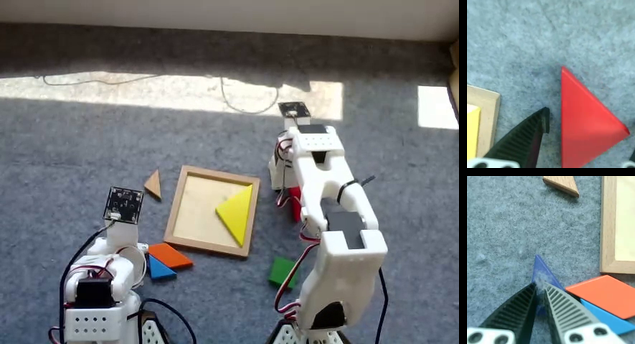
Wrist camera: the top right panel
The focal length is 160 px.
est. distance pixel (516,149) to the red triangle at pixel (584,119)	4.4 cm
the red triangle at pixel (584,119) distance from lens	10.1 cm
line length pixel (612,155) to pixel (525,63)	10.3 cm
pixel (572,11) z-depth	8.6 cm
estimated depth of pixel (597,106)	9.9 cm
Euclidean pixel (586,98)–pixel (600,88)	1.5 cm
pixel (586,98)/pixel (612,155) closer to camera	Pixel (586,98)
